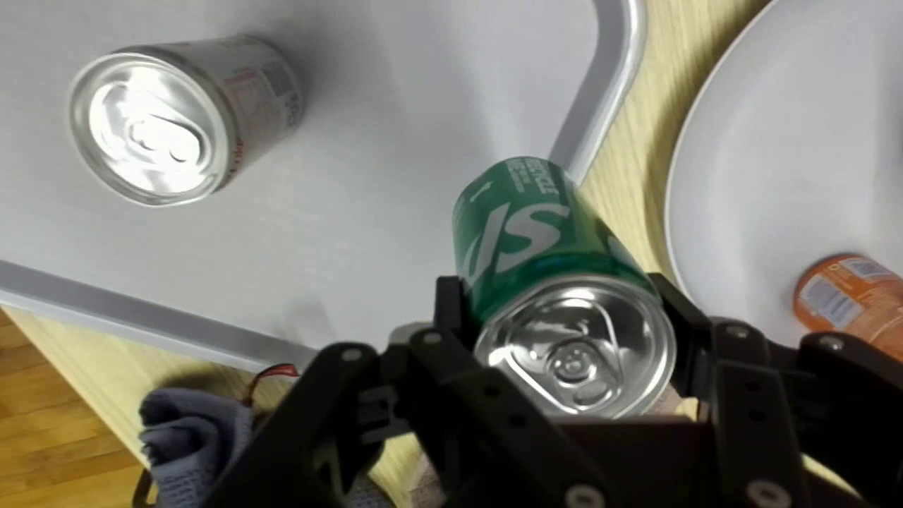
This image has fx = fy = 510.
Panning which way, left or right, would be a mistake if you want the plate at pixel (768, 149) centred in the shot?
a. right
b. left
b
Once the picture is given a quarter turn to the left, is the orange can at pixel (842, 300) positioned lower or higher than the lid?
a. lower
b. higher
b
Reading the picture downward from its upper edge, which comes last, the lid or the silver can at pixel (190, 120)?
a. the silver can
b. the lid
b
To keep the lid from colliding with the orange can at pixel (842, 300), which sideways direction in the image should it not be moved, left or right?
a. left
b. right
b
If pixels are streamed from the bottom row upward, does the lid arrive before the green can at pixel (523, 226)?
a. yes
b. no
a
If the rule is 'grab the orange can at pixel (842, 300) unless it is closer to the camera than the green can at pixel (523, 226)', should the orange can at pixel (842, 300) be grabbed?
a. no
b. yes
b
